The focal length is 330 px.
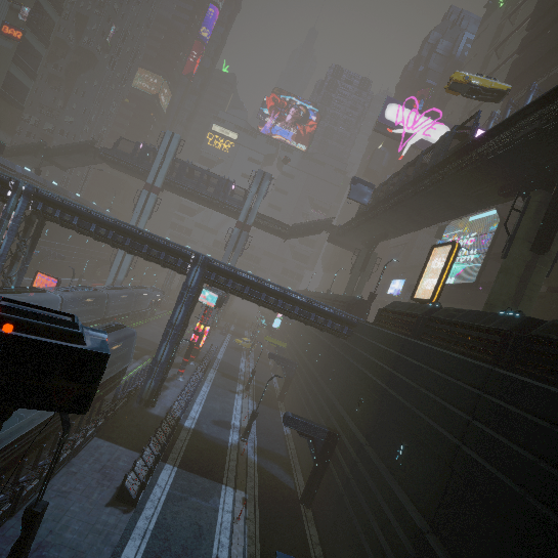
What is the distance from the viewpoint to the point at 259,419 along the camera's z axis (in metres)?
30.1

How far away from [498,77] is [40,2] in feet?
243

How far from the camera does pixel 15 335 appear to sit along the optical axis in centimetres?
501

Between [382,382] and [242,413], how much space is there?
16255mm

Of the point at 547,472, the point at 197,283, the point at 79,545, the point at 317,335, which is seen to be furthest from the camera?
the point at 317,335

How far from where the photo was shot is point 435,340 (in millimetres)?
15590

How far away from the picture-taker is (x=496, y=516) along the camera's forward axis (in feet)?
29.9

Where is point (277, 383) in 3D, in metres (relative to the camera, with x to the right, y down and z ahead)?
(-0.22, 14.65, 45.05)

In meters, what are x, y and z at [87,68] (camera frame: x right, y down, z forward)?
(-39.66, -43.35, 67.95)

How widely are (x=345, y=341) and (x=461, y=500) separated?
1585 centimetres

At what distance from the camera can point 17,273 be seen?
2527 centimetres

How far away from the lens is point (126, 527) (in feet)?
42.8

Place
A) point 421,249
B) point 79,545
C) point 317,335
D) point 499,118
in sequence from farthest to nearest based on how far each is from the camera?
point 421,249
point 499,118
point 317,335
point 79,545

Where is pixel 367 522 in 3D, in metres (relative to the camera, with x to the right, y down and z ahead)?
(3.80, 10.60, 13.93)

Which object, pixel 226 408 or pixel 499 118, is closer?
pixel 226 408

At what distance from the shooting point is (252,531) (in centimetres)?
1578

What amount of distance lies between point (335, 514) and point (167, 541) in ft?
28.7

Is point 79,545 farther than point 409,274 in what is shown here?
No

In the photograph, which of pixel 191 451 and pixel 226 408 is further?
pixel 226 408

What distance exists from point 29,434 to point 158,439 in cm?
716

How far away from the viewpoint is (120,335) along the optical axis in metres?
24.7

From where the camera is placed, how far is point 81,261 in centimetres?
5911

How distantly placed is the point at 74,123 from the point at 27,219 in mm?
55263
